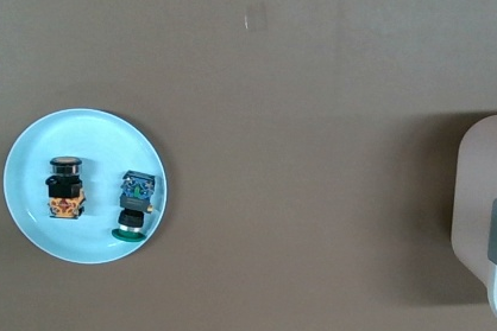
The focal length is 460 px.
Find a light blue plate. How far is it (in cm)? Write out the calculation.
Location: (109, 145)
Edges: (4, 186), (167, 186)
Size in the image = 167 − 4 = 163 px
Actual size ≈ 18.6 cm
Distance from the camera = focal length × actual size / size in the image = 460 × 18.6 / 163 = 52.5 cm
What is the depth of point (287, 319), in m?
0.602
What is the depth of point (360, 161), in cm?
55.8
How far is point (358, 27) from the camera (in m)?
0.522
